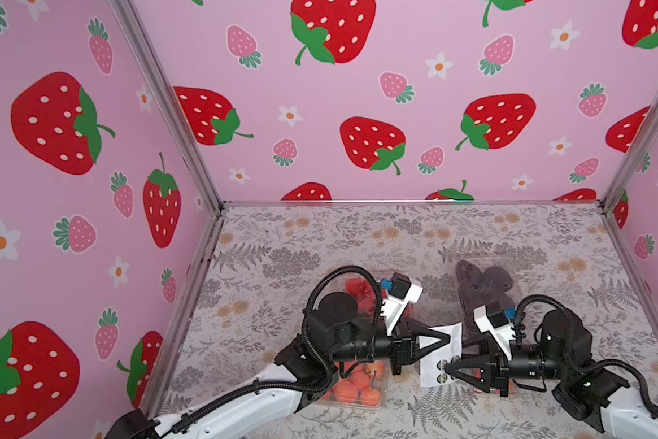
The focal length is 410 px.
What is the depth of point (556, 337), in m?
0.608
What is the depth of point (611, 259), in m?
1.112
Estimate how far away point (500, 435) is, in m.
0.831
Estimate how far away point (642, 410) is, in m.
0.552
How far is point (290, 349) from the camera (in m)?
0.634
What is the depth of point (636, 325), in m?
0.991
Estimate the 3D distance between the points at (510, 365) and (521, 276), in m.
0.451
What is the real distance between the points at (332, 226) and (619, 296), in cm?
78.0
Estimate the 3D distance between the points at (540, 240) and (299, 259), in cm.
67.1
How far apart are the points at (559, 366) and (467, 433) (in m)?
0.281
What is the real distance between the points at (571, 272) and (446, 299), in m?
0.348
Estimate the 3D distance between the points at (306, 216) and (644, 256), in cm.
94.6
